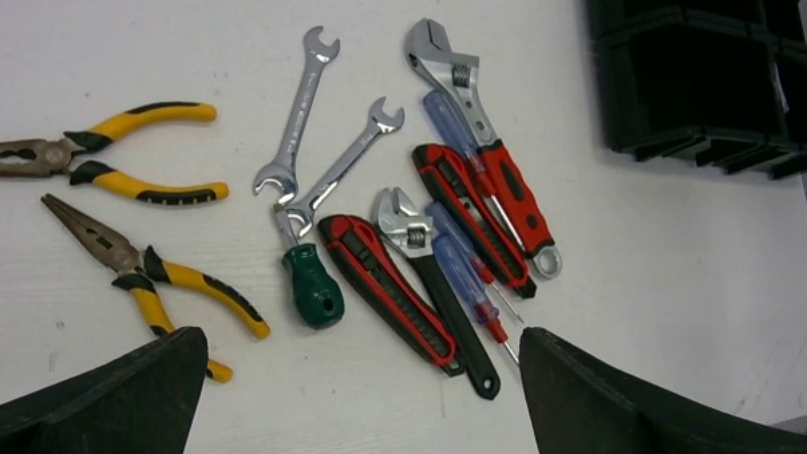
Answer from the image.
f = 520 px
If we only count the gripper's forward direction, how far is the pliers at x=50, y=158 from the fingertips? Approximately 17.9 cm.
To center the gripper on the pliers at x=50, y=158, go left or right? The answer is left.
